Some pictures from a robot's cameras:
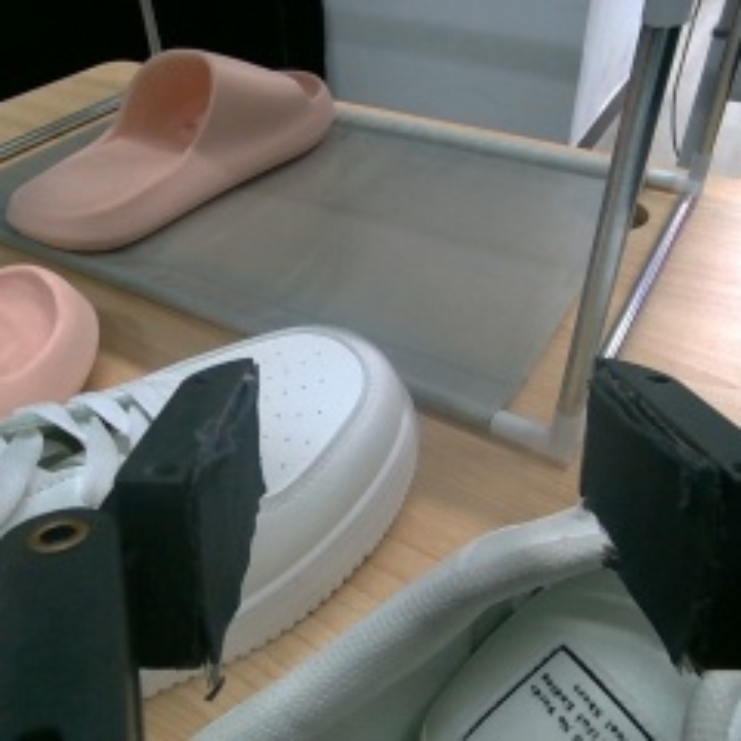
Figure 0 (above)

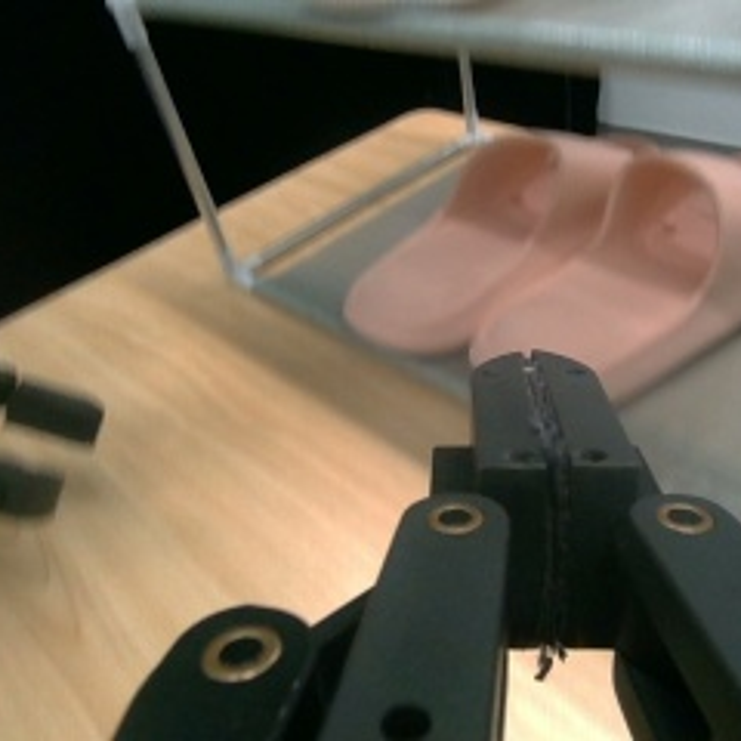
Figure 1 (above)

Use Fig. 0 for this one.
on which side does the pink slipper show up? left
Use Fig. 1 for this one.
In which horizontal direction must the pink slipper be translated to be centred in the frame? left
